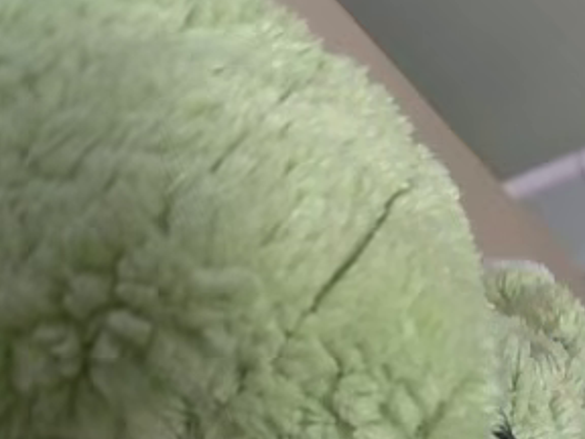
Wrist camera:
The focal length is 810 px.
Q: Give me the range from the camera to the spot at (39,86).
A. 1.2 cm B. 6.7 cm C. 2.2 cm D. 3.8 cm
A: B
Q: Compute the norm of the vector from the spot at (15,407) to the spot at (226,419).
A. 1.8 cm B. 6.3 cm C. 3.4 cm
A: A
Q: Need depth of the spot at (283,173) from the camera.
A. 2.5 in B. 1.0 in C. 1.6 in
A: A
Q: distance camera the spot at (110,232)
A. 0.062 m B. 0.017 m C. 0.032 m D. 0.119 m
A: A
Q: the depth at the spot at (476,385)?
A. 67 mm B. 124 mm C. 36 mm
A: A
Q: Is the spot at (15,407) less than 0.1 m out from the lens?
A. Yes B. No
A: A
